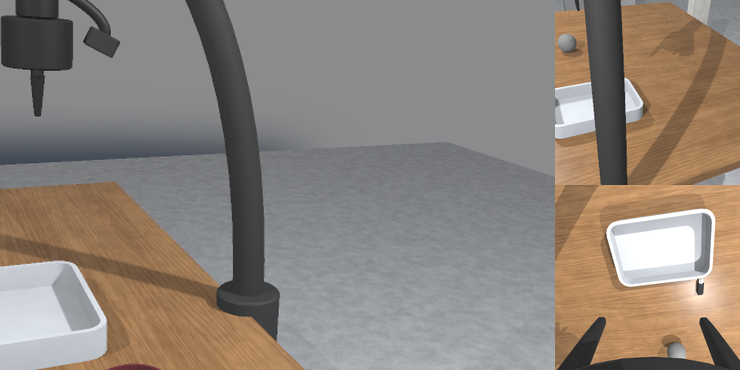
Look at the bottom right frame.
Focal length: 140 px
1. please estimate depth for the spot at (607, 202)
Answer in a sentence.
The camera sees the spot at (607, 202) at a depth of 0.308 metres.
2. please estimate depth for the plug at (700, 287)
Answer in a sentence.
The camera sees the plug at (700, 287) at a depth of 0.383 metres.
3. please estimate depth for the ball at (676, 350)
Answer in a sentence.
The camera sees the ball at (676, 350) at a depth of 0.454 metres.
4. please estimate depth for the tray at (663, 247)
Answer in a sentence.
The camera sees the tray at (663, 247) at a depth of 0.345 metres.
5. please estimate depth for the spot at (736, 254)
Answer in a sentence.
The camera sees the spot at (736, 254) at a depth of 0.349 metres.
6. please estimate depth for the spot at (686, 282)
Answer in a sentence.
The camera sees the spot at (686, 282) at a depth of 0.391 metres.
